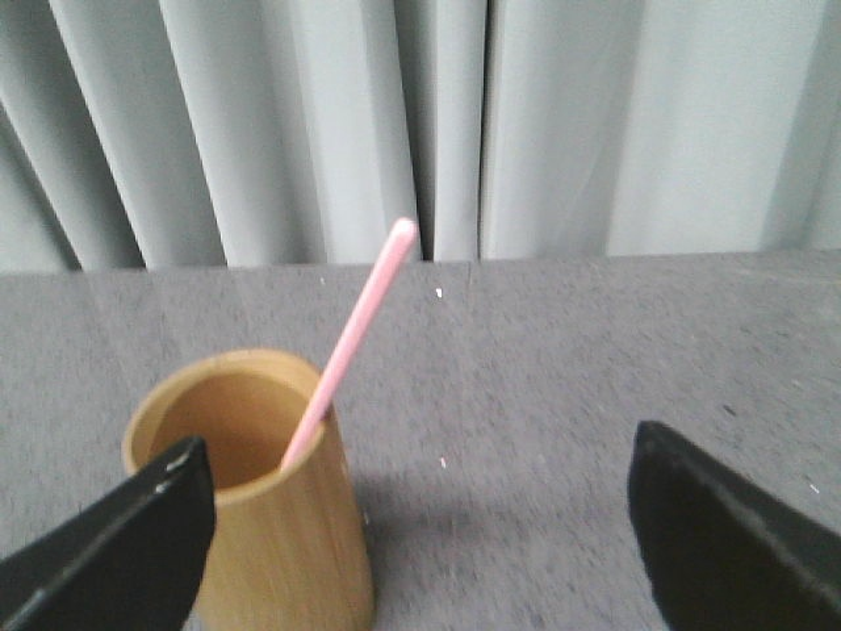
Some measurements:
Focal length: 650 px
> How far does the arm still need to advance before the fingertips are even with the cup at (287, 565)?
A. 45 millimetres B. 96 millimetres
B
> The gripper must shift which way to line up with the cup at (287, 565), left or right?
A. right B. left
B
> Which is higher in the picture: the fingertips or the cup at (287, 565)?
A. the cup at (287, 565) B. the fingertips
B
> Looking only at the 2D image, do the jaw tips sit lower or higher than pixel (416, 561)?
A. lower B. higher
B
